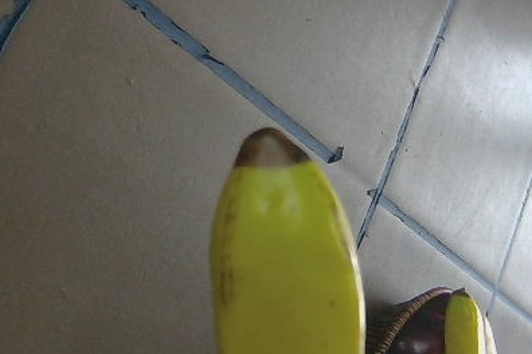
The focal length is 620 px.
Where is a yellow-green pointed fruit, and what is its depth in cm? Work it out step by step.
Location: (289, 315)
Endpoints: (211, 269), (358, 269)
Size in the image = 358 − 211 = 147 px
Physical size ≈ 3.2 cm
Distance = focal length × physical size / size in the image = 620 × 3.2 / 147 = 13.5 cm
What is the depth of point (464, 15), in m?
0.66
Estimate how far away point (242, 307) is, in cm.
13.0
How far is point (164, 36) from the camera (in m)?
0.38
